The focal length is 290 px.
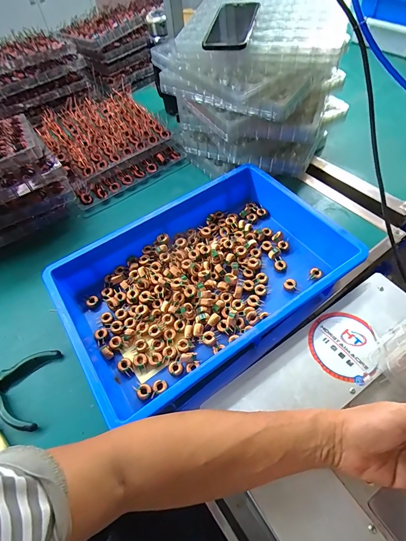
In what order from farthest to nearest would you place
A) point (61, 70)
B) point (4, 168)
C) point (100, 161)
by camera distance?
1. point (61, 70)
2. point (100, 161)
3. point (4, 168)

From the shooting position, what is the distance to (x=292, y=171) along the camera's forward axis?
2.029 feet

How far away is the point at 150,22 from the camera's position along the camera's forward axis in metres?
0.662

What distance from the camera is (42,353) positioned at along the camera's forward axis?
1.509ft

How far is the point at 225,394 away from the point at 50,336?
0.307 meters

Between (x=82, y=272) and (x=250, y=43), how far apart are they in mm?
485

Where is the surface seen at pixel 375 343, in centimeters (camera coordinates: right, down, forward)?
(23.8, 10.1, 40.5)

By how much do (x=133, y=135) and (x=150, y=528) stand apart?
0.737 m

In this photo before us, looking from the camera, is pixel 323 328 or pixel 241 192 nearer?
pixel 323 328

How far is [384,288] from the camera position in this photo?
1.474 ft

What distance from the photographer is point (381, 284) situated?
453 millimetres

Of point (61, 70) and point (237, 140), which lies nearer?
point (237, 140)

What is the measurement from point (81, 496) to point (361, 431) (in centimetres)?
27.3

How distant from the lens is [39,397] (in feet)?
1.428

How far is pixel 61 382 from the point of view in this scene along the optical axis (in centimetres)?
45.0

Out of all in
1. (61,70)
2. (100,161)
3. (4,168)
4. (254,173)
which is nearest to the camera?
(4,168)

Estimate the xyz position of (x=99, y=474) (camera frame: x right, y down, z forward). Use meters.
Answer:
(-0.097, 0.191, 0.275)

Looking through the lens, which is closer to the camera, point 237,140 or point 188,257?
point 188,257

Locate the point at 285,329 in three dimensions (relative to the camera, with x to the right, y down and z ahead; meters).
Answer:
(0.133, 0.095, 0.470)

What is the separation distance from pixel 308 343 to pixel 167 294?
0.752 feet

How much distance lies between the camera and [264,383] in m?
0.389

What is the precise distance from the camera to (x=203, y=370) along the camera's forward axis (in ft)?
1.203

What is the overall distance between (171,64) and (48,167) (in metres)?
0.324
